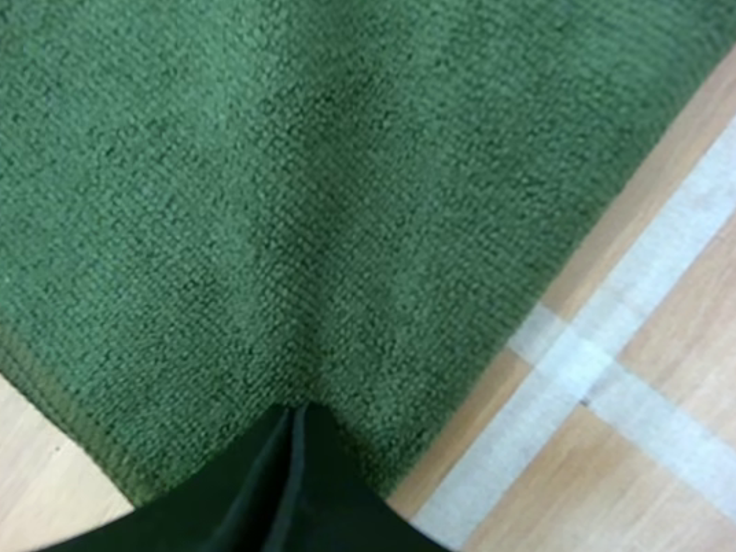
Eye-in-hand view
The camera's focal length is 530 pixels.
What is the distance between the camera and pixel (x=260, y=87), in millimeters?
about 113mm

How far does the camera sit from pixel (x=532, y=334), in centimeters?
about 11.7cm

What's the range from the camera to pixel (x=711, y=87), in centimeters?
about 11.2cm

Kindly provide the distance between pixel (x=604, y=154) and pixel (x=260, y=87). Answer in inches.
about 2.8in

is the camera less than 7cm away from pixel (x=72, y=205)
no

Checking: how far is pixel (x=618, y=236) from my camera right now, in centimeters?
about 11.5cm

